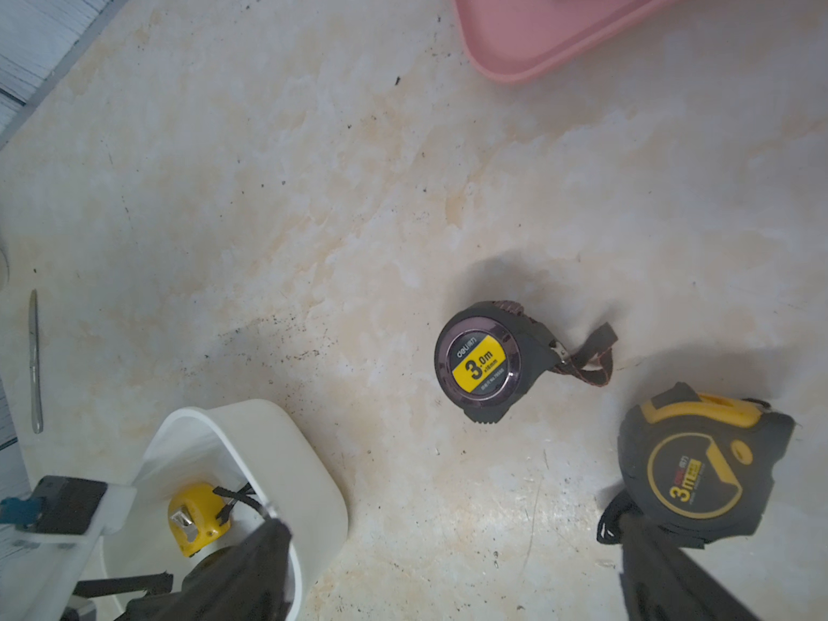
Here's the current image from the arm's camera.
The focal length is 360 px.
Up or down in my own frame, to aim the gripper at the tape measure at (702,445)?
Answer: down
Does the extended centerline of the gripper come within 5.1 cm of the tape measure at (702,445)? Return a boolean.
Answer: false
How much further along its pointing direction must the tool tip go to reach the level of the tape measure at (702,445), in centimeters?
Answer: about 6.0 cm
